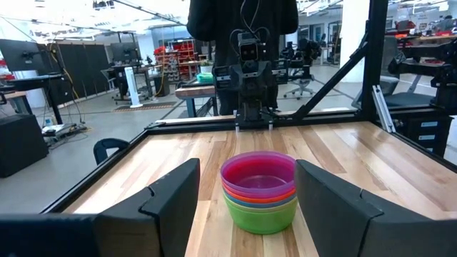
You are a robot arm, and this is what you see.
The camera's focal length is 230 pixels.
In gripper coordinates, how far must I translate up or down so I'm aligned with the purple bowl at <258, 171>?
14.4 cm down
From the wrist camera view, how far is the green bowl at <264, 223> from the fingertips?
23.8 cm
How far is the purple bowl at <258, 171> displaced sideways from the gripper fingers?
3.7 cm to the right
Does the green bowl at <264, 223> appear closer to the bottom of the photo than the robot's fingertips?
yes
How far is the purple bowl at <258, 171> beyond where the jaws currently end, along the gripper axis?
25.0 cm
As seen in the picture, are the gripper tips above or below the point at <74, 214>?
above
